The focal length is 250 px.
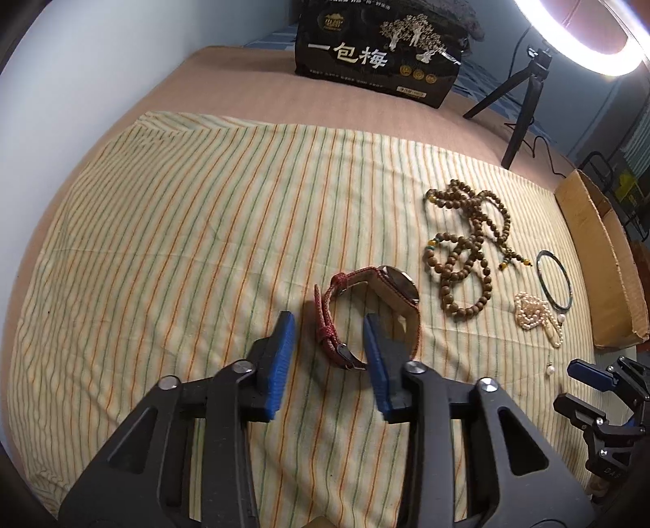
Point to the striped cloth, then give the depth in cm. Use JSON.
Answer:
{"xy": [163, 244], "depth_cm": 14.1}

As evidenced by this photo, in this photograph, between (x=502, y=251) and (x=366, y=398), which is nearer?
(x=366, y=398)

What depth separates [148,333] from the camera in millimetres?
114

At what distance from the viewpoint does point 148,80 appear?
0.776ft

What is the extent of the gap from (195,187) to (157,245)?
0.055 m

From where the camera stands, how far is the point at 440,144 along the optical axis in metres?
0.255

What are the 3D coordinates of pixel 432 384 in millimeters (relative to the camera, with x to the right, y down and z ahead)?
(34, 40, 66)

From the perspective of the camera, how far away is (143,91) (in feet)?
0.787

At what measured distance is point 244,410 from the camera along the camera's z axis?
0.201ft

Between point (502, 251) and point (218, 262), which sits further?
point (502, 251)

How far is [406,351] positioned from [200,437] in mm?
112

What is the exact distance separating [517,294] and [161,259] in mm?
268

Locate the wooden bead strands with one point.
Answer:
(471,252)

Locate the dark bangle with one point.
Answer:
(555, 284)

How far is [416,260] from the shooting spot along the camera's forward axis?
16.5cm

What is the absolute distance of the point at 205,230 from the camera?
151 mm

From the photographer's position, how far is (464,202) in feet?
0.632

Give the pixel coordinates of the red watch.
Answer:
[368,313]

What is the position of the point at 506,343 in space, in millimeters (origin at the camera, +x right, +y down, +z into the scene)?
(133, 64, 141)

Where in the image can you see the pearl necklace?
(536,317)

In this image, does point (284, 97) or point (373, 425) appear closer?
point (373, 425)

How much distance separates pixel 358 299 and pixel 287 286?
0.140ft
